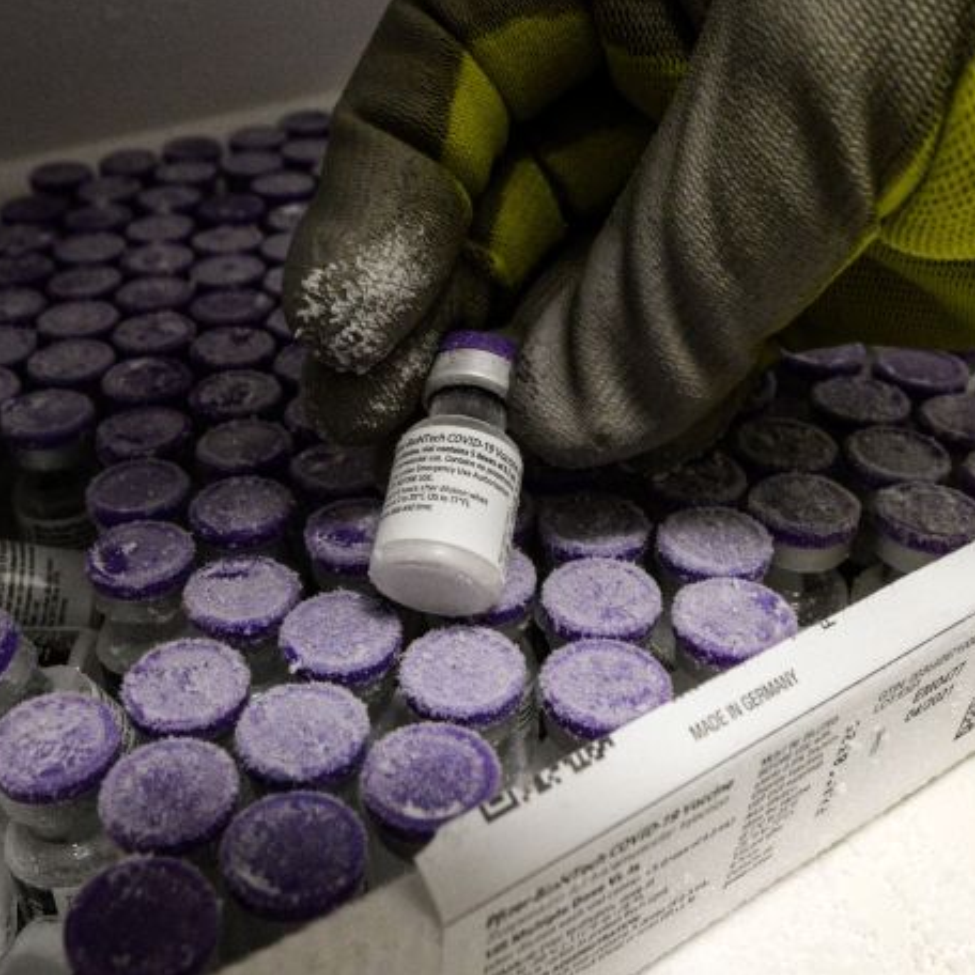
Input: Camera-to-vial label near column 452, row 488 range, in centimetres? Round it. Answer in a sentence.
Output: Looking through the camera, the vial label near column 452, row 488 is about 17 centimetres away.
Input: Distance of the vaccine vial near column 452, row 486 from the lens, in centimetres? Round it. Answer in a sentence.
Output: The vaccine vial near column 452, row 486 lies at roughly 17 centimetres from the camera.
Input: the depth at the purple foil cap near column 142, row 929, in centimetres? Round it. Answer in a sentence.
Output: Relative to the camera, the purple foil cap near column 142, row 929 sits at a depth of 15 centimetres.
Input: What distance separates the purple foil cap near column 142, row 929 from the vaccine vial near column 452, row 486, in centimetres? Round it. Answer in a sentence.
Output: As the crow flies, the purple foil cap near column 142, row 929 to the vaccine vial near column 452, row 486 is 6 centimetres.
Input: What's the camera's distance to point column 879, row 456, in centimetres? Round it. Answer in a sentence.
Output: The distance from the camera to point column 879, row 456 is 22 centimetres.
